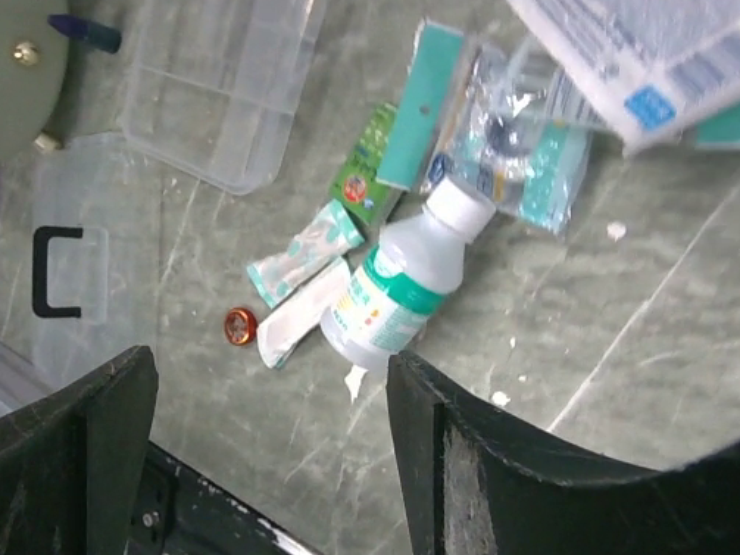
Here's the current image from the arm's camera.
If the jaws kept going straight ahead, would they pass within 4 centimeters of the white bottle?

no

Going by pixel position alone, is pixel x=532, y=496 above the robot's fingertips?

no

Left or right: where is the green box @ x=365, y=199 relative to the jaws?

right

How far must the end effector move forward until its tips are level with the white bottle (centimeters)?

9.5 centimeters

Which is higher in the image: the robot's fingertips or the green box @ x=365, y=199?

the green box @ x=365, y=199

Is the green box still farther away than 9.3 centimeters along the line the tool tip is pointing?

yes

